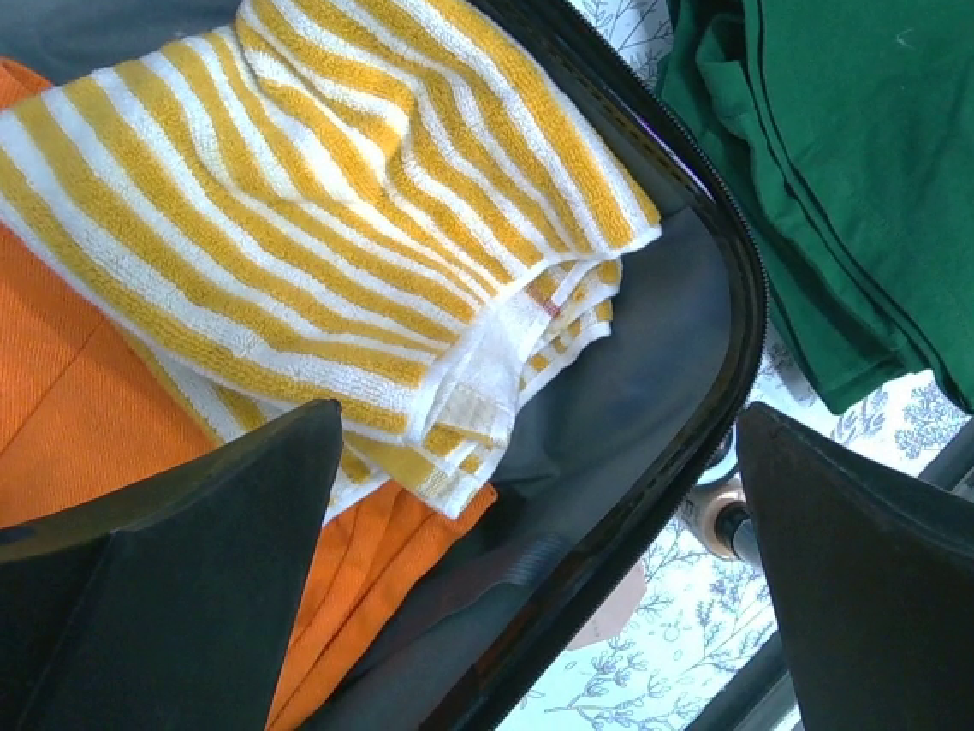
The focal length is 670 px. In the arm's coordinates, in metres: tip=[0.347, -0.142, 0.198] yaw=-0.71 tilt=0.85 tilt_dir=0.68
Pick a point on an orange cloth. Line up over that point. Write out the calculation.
Orange cloth: pixel (89, 423)
Spot straight below the gripper: (485, 367)
Error right in the image ~ -0.145 m
Error up in the image ~ -0.022 m
Image right, in the arm's axes = (cos(yaw), sin(yaw)) = (cos(-0.71), sin(-0.71)) = (0.758, -0.652)
Image up, in the arm's axes = (-sin(yaw), cos(yaw)) = (0.652, 0.758)
Move = error right * image right + error up * image up = -0.145 * (0.758, -0.652) + (-0.022) * (0.652, 0.758) = (-0.124, 0.078) m
New position = tip + move = (0.347, -0.142) + (-0.124, 0.078) = (0.223, -0.064) m
Length of the move = sqrt((-0.124)**2 + 0.078**2) = 0.146 m
Lined up before moving (within 0.02 m)? 0.146 >= 0.02, so no
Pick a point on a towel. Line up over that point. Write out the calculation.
Towel: pixel (336, 196)
Spot straight below the gripper: (485, 367)
Error right in the image ~ -0.052 m
Error up in the image ~ 0.062 m
Image right, in the arm's axes = (cos(yaw), sin(yaw)) = (cos(-0.71), sin(-0.71)) = (0.758, -0.652)
Image up, in the arm's axes = (-sin(yaw), cos(yaw)) = (0.652, 0.758)
Move = error right * image right + error up * image up = -0.052 * (0.758, -0.652) + 0.062 * (0.652, 0.758) = (0.001, 0.081) m
New position = tip + move = (0.347, -0.142) + (0.001, 0.081) = (0.348, -0.061) m
Length of the move = sqrt(0.001**2 + 0.081**2) = 0.081 m
Lined up before moving (within 0.02 m)? 0.081 >= 0.02, so no
